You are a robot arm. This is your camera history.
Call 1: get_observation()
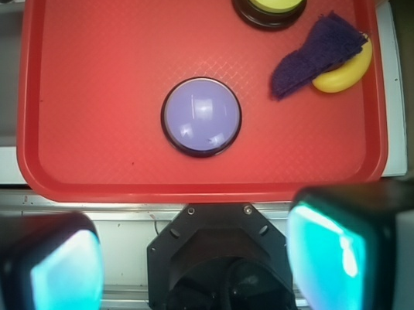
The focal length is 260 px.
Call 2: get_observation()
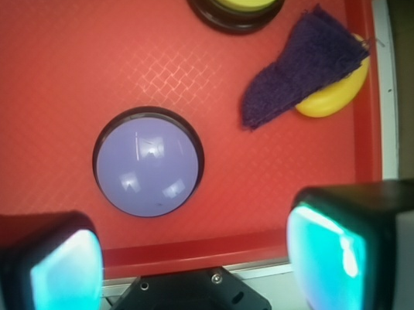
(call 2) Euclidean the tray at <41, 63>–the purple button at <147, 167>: 12 centimeters.
